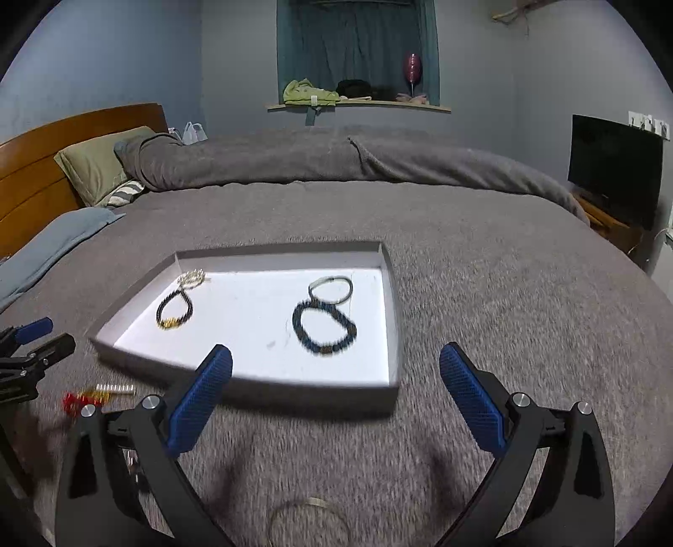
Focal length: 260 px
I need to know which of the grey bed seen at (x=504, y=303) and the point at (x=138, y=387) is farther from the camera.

the grey bed seen at (x=504, y=303)

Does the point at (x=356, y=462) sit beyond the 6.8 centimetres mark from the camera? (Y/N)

Y.

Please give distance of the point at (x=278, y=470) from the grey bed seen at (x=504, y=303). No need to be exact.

Around 25 centimetres, point to point.

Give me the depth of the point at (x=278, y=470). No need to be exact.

12 centimetres.

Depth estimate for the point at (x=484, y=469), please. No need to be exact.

10 centimetres from the camera.

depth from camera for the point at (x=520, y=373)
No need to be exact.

About 15 centimetres.

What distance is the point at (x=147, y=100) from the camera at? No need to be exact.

Its depth is about 116 centimetres.

